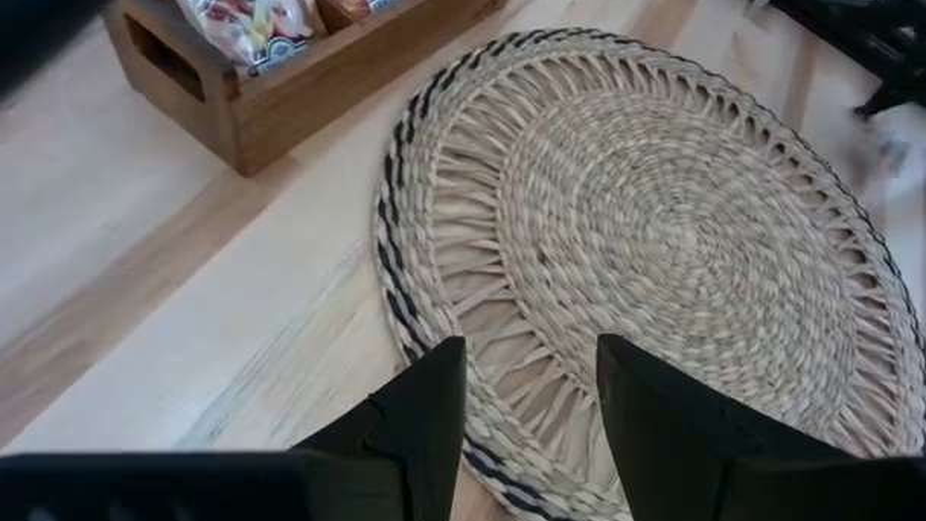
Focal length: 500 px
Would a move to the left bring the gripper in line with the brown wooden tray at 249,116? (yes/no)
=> yes
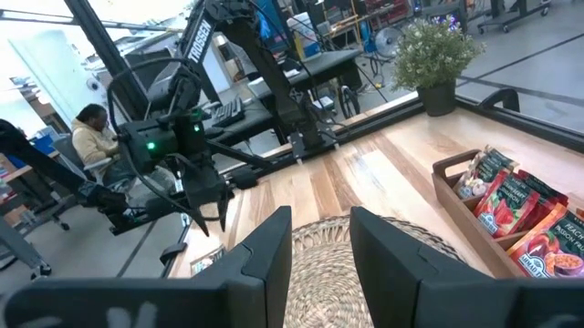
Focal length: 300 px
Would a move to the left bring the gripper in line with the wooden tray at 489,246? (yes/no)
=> no
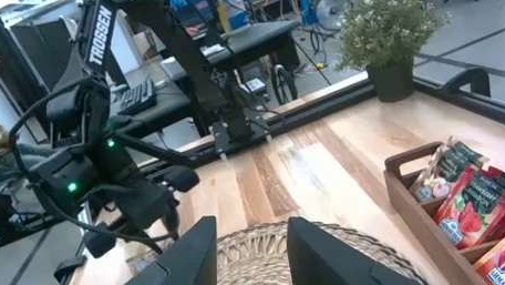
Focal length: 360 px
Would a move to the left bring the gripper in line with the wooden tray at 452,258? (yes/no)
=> no
